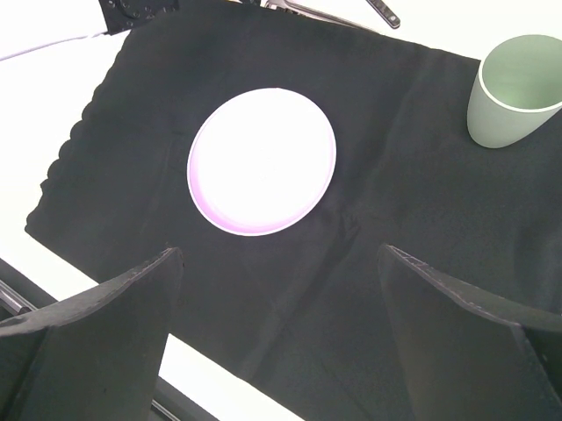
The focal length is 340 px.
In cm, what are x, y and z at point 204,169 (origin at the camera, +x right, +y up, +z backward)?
(-10.5, 6.1, -46.3)

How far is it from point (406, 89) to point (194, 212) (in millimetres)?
316

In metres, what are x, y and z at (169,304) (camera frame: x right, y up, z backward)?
(-0.044, -0.036, -0.135)

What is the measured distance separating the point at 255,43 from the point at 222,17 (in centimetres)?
8.4

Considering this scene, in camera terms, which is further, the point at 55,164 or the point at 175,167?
the point at 55,164

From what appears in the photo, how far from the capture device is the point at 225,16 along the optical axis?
1.769 ft

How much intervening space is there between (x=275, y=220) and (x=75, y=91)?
460mm

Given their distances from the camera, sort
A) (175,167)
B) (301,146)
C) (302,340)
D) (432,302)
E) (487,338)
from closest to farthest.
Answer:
(487,338), (432,302), (302,340), (301,146), (175,167)

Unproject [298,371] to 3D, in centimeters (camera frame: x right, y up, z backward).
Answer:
(1.8, -17.4, -37.8)

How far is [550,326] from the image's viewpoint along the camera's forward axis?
0.203 feet

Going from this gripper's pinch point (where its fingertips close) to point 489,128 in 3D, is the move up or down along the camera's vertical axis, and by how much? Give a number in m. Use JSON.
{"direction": "up", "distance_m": 0.104}

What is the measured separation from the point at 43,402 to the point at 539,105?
1.429ft

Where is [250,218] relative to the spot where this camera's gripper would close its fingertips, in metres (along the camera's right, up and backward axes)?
(-0.038, 0.013, -0.282)

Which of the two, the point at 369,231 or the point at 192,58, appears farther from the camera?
the point at 192,58

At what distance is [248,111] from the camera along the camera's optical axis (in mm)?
468

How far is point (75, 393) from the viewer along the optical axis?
0.075 m

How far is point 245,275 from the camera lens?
16.66 inches

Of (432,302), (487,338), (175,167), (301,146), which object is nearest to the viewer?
(487,338)

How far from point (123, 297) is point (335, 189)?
1.124 feet

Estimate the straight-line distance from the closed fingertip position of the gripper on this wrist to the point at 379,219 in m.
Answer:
0.269

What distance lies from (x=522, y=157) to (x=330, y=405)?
0.336 metres

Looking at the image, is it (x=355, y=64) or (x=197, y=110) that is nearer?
(x=355, y=64)

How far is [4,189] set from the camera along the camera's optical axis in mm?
594

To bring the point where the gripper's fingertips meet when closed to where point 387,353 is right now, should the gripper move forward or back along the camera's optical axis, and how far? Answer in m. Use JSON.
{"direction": "forward", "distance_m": 0.207}

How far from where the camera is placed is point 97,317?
0.083 m

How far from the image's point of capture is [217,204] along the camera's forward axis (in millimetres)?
447

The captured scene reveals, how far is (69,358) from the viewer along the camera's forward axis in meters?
0.073
